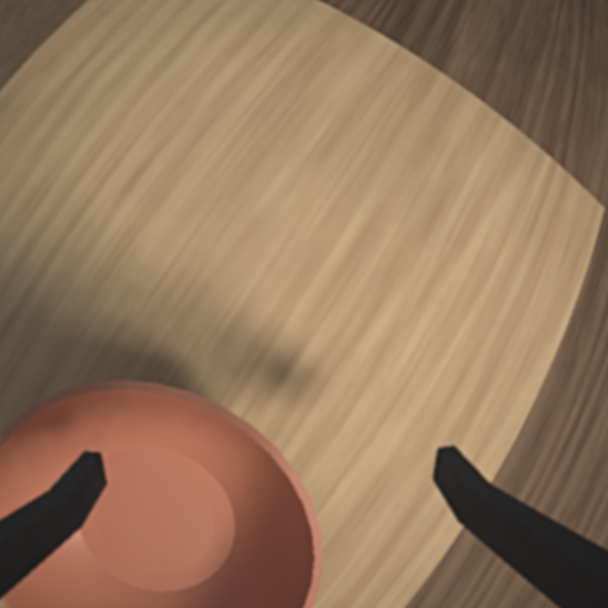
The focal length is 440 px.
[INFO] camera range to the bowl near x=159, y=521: 165mm
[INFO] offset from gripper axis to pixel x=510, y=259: Right: 121mm, up: 58mm
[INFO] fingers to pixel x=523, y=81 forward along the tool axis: 121mm
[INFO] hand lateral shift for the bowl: Left: 46mm
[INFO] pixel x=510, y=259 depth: 193mm
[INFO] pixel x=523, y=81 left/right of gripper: Right
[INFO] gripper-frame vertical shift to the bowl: Down: 49mm
